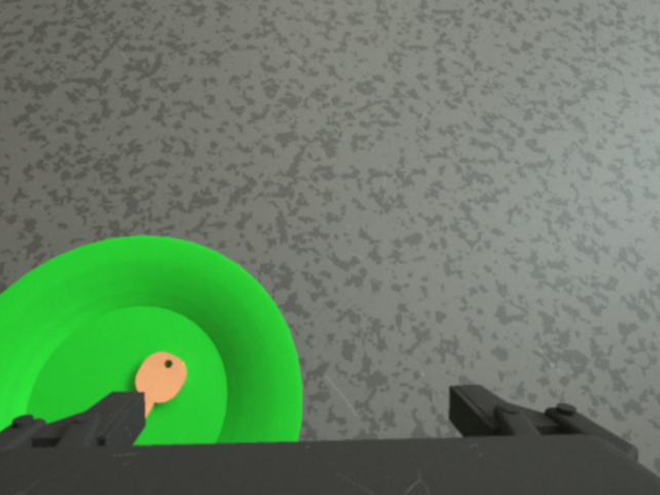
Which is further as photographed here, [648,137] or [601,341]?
[648,137]

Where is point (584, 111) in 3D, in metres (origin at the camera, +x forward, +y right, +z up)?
(0.302, 0.180, 0.096)

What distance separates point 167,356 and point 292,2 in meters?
0.277

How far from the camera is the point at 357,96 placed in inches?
11.16

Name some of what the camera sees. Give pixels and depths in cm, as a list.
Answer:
- key (160, 380): 18.7 cm
- plate (104, 342): 19.3 cm

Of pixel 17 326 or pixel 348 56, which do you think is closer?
pixel 17 326

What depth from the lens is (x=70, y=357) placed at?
18.8 cm

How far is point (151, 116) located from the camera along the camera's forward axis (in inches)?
10.08

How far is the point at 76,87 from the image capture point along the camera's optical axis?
259mm

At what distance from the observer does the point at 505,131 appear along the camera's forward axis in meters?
0.286

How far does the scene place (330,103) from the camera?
278mm

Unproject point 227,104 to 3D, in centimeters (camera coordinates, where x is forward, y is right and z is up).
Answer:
(26.7, -6.9, 9.5)

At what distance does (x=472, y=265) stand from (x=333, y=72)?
16.4 cm

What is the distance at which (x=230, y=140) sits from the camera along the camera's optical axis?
25.6 cm

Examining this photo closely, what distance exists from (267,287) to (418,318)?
83mm

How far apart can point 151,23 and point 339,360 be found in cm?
27.2

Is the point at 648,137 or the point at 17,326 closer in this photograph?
the point at 17,326

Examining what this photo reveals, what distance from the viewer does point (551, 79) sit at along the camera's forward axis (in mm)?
312
